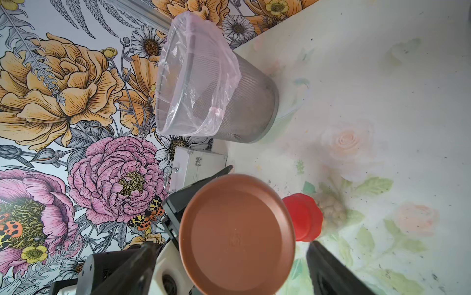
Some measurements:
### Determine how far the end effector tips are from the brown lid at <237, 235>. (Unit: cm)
1 cm.

